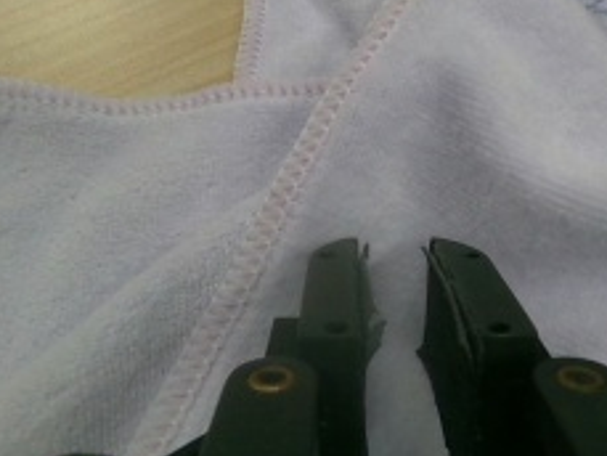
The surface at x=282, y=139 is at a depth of 0.117 m.
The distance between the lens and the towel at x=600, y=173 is 0.105 m.
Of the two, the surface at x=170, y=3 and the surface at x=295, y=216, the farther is the surface at x=170, y=3.
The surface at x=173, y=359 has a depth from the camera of 0.092 m.
